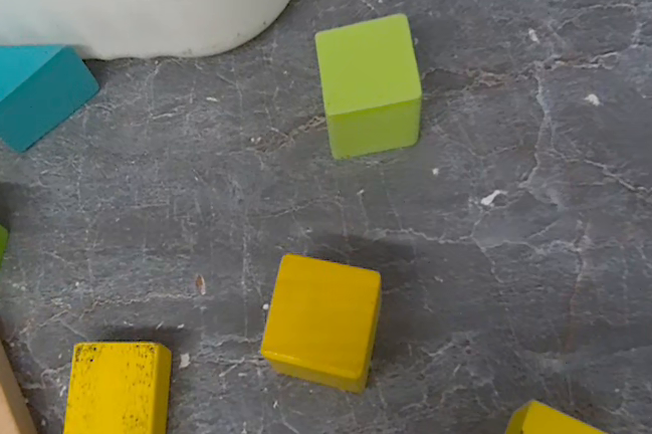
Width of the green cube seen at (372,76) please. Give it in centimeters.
3.0 centimeters
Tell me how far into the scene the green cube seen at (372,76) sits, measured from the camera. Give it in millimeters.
214 millimeters
